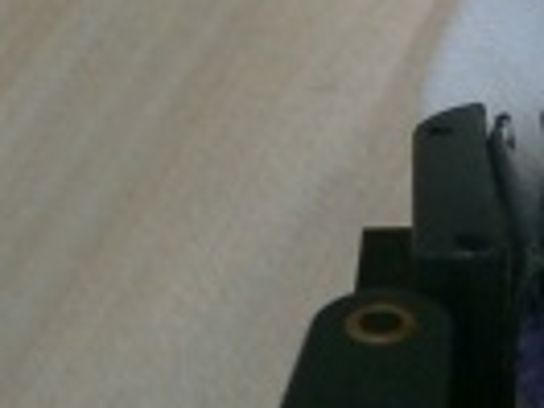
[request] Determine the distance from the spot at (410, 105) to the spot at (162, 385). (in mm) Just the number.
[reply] 48
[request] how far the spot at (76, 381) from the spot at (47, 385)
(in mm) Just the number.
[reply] 4
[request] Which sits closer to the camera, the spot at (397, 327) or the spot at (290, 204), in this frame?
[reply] spot at (397, 327)
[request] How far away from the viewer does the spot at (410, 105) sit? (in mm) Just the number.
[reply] 120
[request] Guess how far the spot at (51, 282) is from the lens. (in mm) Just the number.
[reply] 127
